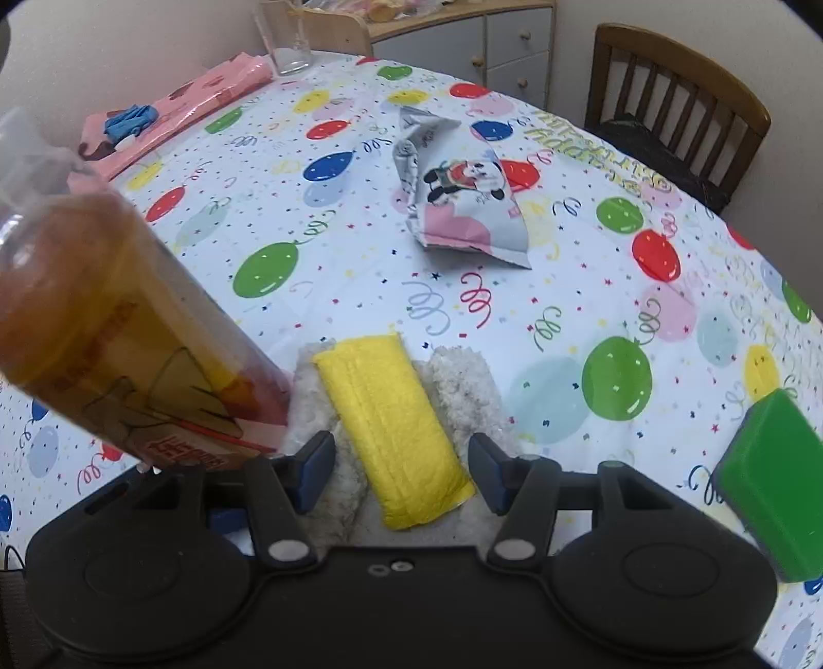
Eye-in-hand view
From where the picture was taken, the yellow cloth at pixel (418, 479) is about 0.143 metres away.
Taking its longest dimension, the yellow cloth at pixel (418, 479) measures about 0.085 metres.
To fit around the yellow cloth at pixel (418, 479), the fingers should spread 0.035 metres.
